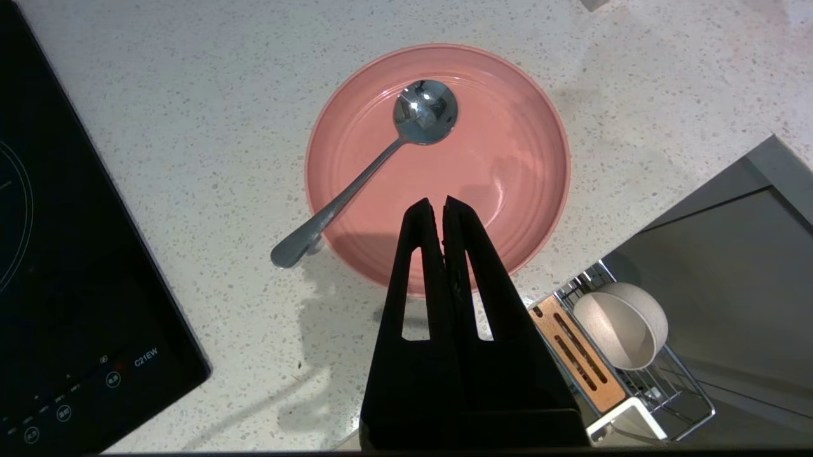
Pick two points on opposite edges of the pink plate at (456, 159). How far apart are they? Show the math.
Actual size ≈ 19.7 cm
Edges: (305, 175), (567, 148)
Apparent size = sqrt((567 - 305)^2 + (175 - 148)^2) = 263 px
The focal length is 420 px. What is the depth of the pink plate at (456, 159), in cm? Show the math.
Depth = focal length * actual size / apparent size = 420 * 19.7 / 263 = 31.5 cm
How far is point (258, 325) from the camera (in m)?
0.333
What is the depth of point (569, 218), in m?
0.312
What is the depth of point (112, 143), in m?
0.390
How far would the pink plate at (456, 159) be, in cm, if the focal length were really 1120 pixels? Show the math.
Depth = focal length * actual size / apparent size = 1120 * 19.7 / 263 = 83.9 cm
